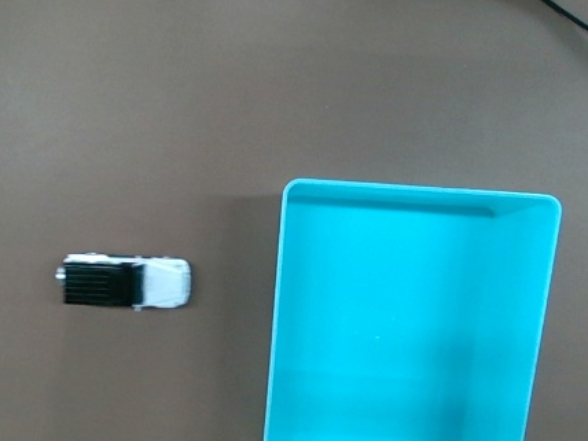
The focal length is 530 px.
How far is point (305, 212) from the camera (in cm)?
55.5
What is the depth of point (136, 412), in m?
0.597
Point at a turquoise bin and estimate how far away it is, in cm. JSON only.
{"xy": [410, 296], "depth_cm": 56.8}
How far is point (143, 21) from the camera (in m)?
0.526
